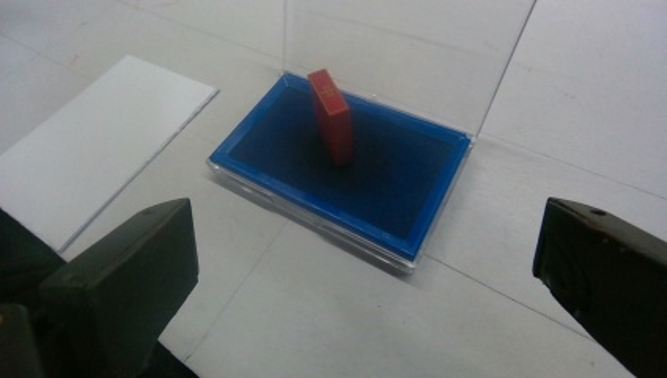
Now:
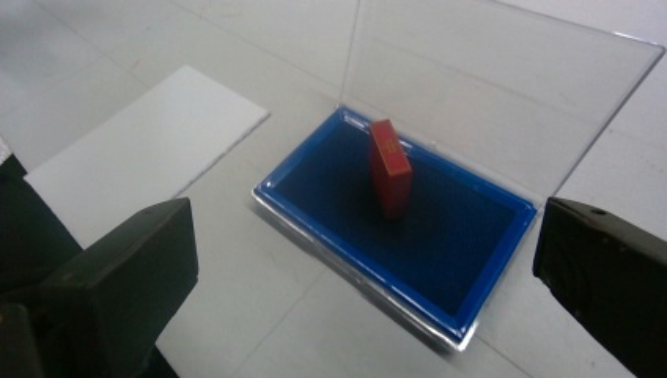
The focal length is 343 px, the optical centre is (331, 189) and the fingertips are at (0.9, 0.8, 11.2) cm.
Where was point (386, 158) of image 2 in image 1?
[325, 101]
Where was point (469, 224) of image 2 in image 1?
[412, 160]
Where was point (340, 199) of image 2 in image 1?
[293, 155]
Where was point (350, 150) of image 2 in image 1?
[297, 110]
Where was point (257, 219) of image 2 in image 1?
[216, 187]
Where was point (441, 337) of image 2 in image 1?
[396, 260]
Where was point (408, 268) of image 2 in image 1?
[361, 206]
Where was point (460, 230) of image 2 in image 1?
[404, 166]
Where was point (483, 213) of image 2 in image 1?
[424, 149]
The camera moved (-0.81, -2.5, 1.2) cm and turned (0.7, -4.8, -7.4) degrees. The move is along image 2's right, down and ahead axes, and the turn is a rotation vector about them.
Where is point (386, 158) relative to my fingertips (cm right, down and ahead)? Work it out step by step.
In image 1: (325, 101)
Lens distortion: small
With the camera's turn undone = (325, 101) rotated by (-0.7, 4.8, 7.4) degrees = (365, 107)
Disparity in y = 107 - 158 = -51 px
Pixels from centre = 107 - 189 = -82 px
Depth = (focal length * move down - pixels from centre * move ahead) / disparity = (343 * (-2.5) - (-82) * 1.2) / (-51) = (-857.5 - (-98.4)) / (-51) = -759.1 / (-51) = 14.9 cm
Right of the camera = (x - centre x) * depth / focal length = (386 - 331) * 14.9 / 343 = 2.4 cm
Down from the camera = (y - centre y) * depth / focal length = (158 - 189) * 14.9 / 343 = -1.3 cm
From the fingertips = (right, down, depth) - fingertips = (2.4, -1.3, 14.9) - (0.9, 0.8, 11.2) = (1.5, -2.1, 3.7) cm
Between the fingers? no
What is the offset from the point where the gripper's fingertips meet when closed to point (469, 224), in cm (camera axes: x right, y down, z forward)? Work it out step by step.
In image 1: (412, 160)
Lens distortion: small
With the camera's turn undone = (412, 160) rotated by (-0.7, 4.8, 7.4) degrees = (446, 176)
Disparity in y = 176 - 224 = -48 px
Pixels from centre = 176 - 189 = -13 px
Depth = (focal length * move down - pixels from centre * move ahead) / disparity = (343 * (-2.5) - (-13) * 1.2) / (-48) = (-857.5 - (-15.6)) / (-48) = -841.9 / (-48) = 17.5 cm
Right of the camera = (x - centre x) * depth / focal length = (469 - 331) * 17.5 / 343 = 7.0 cm
Down from the camera = (y - centre y) * depth / focal length = (224 - 189) * 17.5 / 343 = 1.8 cm
From the fingertips = (right, down, depth) - fingertips = (7.0, 1.8, 17.5) - (0.9, 0.8, 11.2) = (6.1, 1.0, 6.3) cm
Between the fingers? no
